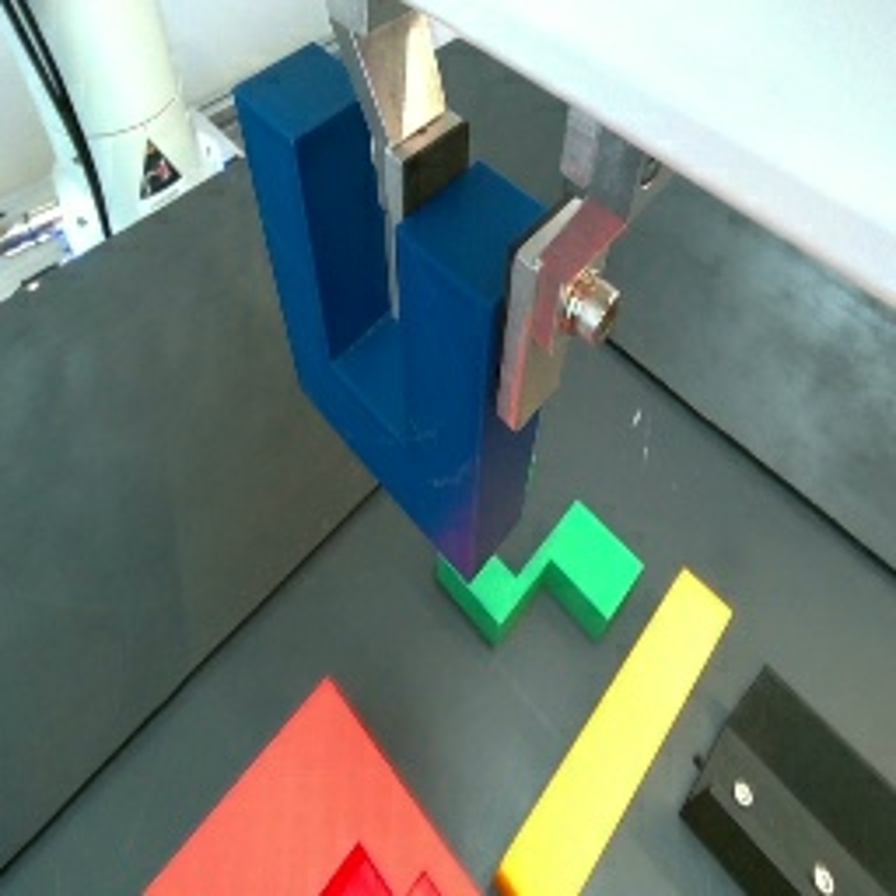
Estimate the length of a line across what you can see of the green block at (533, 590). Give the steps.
Real size: about 11.9 cm
Opposite edges: (469, 617), (628, 552)
Size in the image = sqrt((628 - 469)^2 + (617 - 552)^2) = 172 px
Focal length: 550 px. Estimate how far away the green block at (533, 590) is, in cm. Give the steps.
Depth = focal length * real size / size in the image = 550 * 11.9 / 172 = 38.1 cm
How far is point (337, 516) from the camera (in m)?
0.425
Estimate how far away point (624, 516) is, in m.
0.443
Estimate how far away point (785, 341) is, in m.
0.447
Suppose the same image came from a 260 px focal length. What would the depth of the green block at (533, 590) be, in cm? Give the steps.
Depth = focal length * real size / size in the image = 260 * 11.9 / 172 = 18.0 cm
